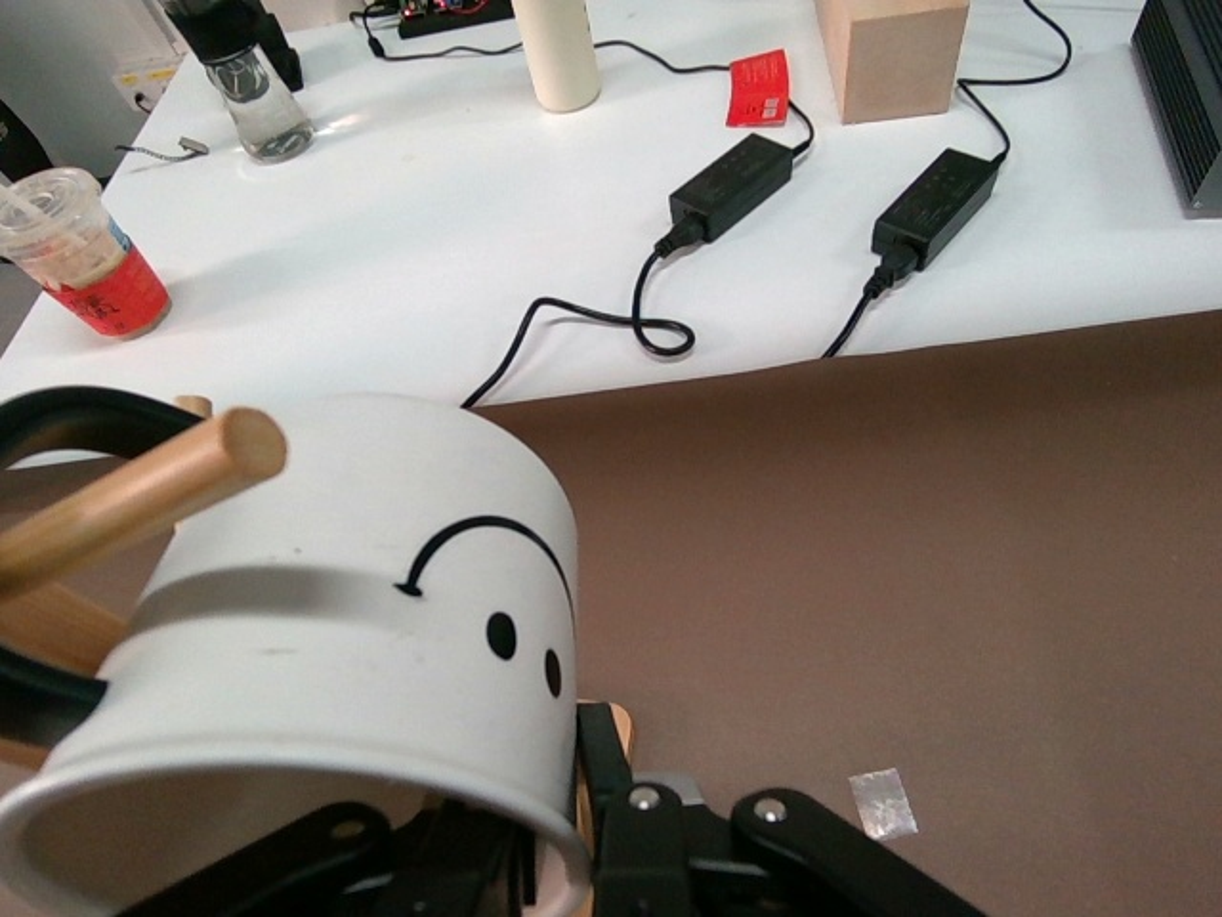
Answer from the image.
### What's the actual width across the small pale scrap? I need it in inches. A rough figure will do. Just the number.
1

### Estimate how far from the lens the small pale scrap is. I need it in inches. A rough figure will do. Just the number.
14

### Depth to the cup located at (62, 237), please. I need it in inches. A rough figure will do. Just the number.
23

